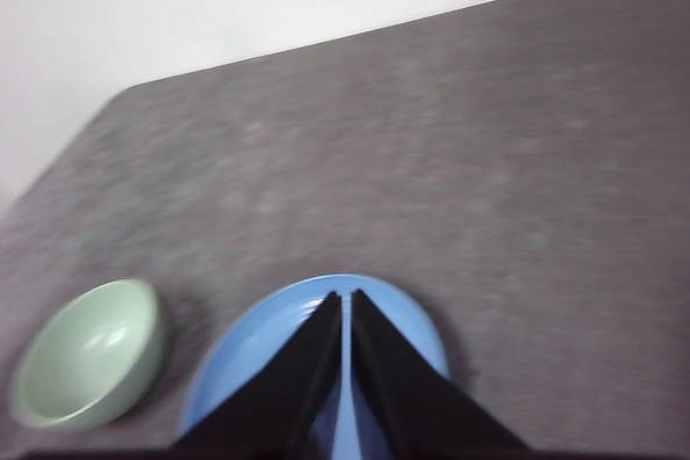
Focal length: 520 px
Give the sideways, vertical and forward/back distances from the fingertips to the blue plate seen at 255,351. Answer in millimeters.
left by 72, down by 210, forward by 243
